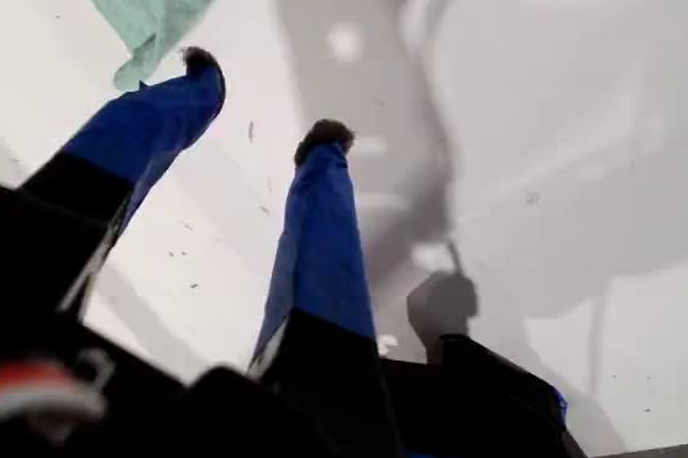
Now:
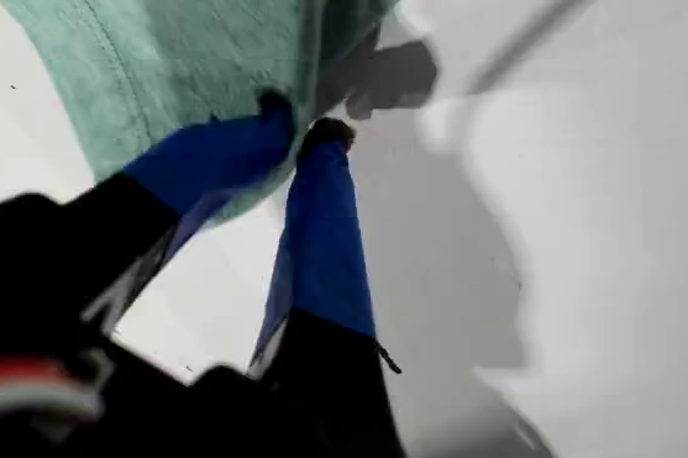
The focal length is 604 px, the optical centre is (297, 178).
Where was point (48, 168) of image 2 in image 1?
[86, 59]
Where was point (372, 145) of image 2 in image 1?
out of view
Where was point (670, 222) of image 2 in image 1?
[499, 18]
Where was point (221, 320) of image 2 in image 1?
[217, 174]
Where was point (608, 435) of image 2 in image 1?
[498, 213]
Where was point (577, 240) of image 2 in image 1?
[447, 44]
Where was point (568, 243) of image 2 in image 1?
[443, 48]
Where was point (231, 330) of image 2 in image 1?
[225, 182]
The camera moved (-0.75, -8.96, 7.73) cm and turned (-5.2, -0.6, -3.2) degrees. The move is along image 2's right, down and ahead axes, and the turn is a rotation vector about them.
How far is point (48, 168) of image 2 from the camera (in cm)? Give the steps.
Match in image 1: (86, 59)
Lens distortion: small
With the camera's turn undone = (86, 59) rotated by (5.2, 0.6, 3.2) degrees = (97, -10)
Disparity in y = -10 - 168 = -178 px
Pixels from centre = -10 - 178 = -188 px
Depth = (focal length * move down - pixels from centre * move ahead) / disparity = (604 * (-8.96) - (-188) * 7.73) / (-178) = (-5411.84 - (-1453.24)) / (-178) = -3958.6 / (-178) = 22.2 cm
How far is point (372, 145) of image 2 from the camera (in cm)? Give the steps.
Match in image 1: out of view, so can't triangulate
Depth: about 16.9 cm
